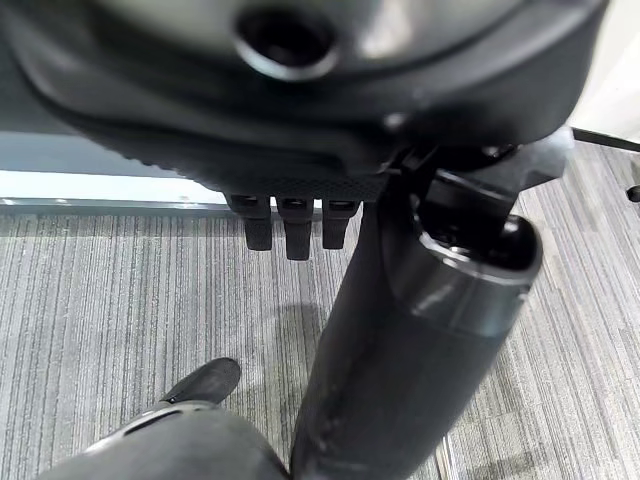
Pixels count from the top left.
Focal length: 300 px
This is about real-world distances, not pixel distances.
| range pixel (x=55, y=288) to pixel (x=593, y=160) | 149 cm |
| pixel (x=225, y=268) vs pixel (x=593, y=160) closest | Pixel (x=225, y=268) |
| pixel (x=225, y=268) ↔ pixel (x=547, y=90) distance | 57 cm |
| pixel (x=364, y=316) compared to pixel (x=55, y=288), nearer | Pixel (x=364, y=316) |
| larger camera distance pixel (x=547, y=90) or pixel (x=36, y=429) | Pixel (x=36, y=429) |
| depth to pixel (x=262, y=381) | 52 cm |
| distance from pixel (x=262, y=381) to pixel (x=364, y=316) | 52 cm |
